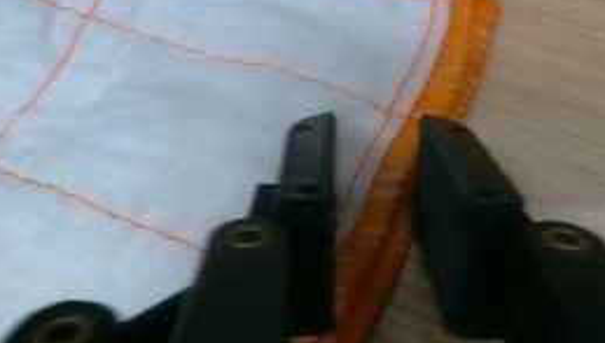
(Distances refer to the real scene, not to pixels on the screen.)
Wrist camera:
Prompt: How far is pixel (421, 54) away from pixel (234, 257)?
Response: 7.9 cm

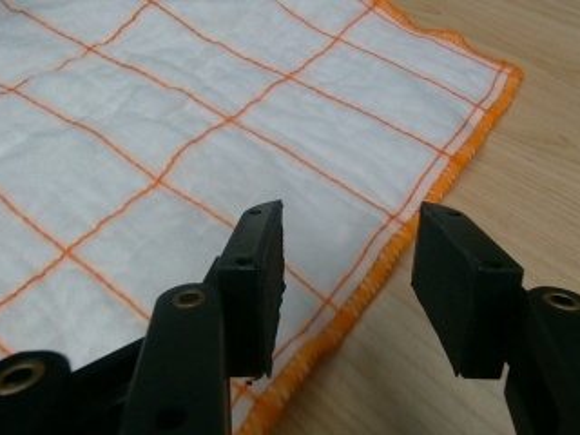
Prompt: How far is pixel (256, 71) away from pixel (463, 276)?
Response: 17.2 cm

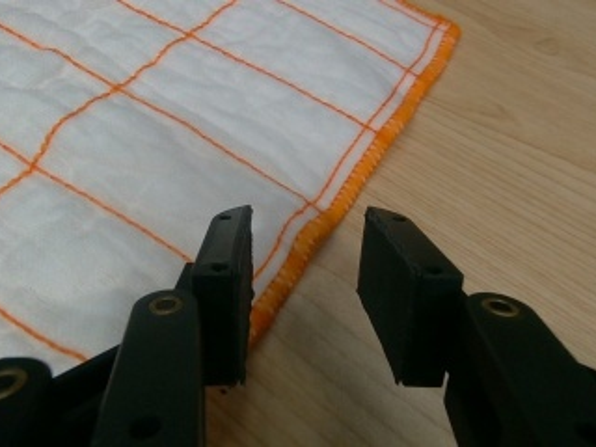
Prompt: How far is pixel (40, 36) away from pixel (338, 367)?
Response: 17.9 cm

